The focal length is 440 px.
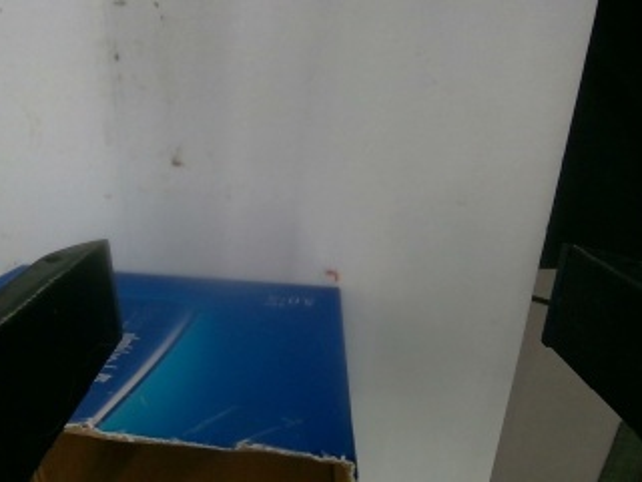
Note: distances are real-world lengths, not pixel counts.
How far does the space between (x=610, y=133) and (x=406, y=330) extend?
192 mm

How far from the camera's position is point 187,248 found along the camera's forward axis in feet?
1.02

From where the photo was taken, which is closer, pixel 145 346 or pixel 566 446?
pixel 145 346

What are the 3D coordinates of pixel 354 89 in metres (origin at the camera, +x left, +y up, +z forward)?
(-0.021, 0.097, 0.280)

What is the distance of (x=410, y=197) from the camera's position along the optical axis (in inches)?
11.93

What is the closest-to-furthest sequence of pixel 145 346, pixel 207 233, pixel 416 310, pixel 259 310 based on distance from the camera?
pixel 145 346 < pixel 259 310 < pixel 207 233 < pixel 416 310

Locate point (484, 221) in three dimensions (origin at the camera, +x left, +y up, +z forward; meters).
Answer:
(-0.112, 0.013, 0.310)

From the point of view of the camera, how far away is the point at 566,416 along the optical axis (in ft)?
3.75

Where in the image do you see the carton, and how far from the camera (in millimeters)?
(243, 370), 216 millimeters

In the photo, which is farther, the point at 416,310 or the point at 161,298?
the point at 416,310

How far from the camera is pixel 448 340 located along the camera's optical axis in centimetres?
33.9

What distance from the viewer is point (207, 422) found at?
0.18m

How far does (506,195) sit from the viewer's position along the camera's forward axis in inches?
11.95

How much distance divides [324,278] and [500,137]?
5.94 inches

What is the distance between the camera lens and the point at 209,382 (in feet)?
0.67

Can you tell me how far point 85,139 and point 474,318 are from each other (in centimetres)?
30.7

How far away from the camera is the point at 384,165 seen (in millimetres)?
296

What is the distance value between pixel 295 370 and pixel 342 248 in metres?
0.12
